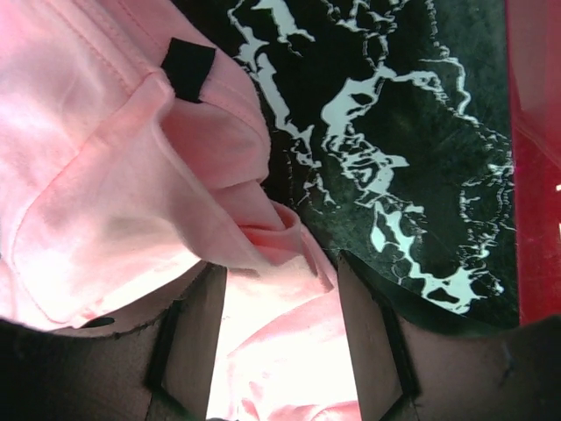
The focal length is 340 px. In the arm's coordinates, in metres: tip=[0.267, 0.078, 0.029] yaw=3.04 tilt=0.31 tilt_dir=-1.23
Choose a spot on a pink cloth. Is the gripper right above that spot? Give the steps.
Pink cloth: pixel (131, 181)
Going straight down, the gripper lands at: (279, 258)
Gap right in the picture ≈ -0.037 m
Gap up in the picture ≈ 0.054 m
Picture right, in the arm's axes = (cos(yaw), sin(yaw)) = (cos(3.04), sin(3.04)) = (-0.995, 0.101)
Picture up, in the arm's axes = (-sin(yaw), cos(yaw)) = (-0.101, -0.995)
Move = gap right × picture right + gap up × picture up = -0.037 × (-0.995, 0.101) + 0.054 × (-0.101, -0.995) = (0.031, -0.057) m
Target = tip + move = (0.267, 0.078) + (0.031, -0.057) = (0.298, 0.021) m
Length of the move = √(0.031² + (-0.057)²) = 0.065 m
Lined up (within 0.02 m)? 0.065 ≥ 0.02, so no
